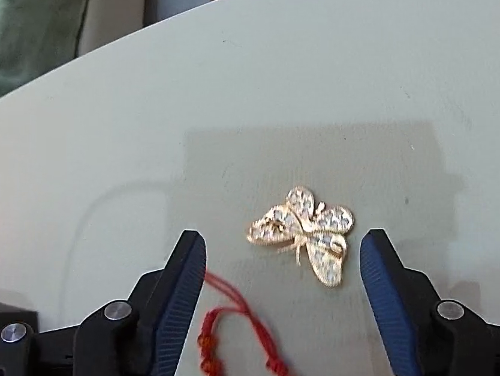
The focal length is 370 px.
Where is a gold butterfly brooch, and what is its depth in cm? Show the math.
Position in the image: (309, 230)
Edges: (271, 208), (346, 253)
Size in the image = sqrt((346 - 271)**2 + (253 - 208)**2) = 87 px
True size ~ 3.4 cm
Depth = focal length * true size / size in the image = 370 * 3.4 / 87 = 14.5 cm
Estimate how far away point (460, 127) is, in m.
0.134
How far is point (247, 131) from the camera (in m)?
0.162
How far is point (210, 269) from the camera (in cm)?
14.9
